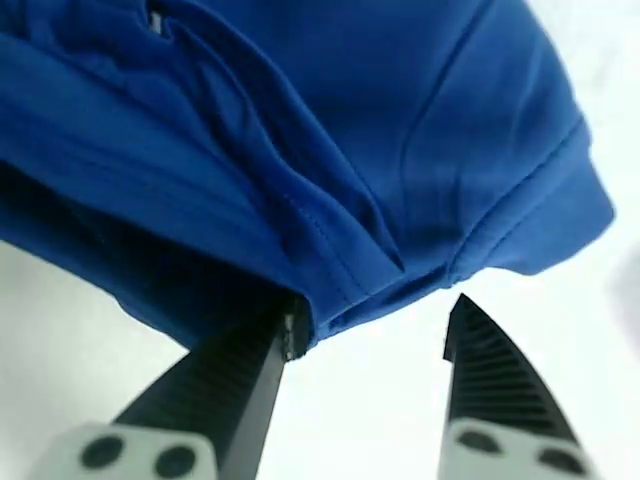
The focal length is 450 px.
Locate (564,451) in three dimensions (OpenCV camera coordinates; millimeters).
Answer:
(38, 34, 73)

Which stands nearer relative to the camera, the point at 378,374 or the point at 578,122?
the point at 578,122

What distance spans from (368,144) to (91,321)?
0.119m

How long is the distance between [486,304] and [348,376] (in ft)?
0.192

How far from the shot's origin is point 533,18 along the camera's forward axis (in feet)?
0.404

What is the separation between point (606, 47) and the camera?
0.128 meters

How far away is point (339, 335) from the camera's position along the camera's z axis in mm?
167

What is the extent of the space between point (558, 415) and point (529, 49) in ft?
0.311

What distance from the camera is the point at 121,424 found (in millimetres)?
79

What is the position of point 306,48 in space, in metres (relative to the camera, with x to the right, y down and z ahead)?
(-0.007, -0.052, 0.124)

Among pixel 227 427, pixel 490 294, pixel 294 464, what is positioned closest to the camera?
pixel 227 427

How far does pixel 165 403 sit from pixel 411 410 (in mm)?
120

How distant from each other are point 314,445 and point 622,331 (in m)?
0.127

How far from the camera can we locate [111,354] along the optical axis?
172 mm

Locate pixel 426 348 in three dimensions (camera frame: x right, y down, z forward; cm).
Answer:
(3.5, 4.0, 16.9)

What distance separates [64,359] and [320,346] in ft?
0.322

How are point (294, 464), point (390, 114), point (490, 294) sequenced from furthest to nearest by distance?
point (294, 464)
point (490, 294)
point (390, 114)

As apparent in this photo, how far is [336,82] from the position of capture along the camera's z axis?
12.7cm

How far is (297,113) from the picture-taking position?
12.7 centimetres

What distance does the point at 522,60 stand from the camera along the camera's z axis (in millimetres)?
125

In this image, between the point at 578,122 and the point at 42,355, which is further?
the point at 42,355

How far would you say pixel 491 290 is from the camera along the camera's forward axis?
0.521ft

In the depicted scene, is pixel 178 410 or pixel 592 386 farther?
pixel 592 386
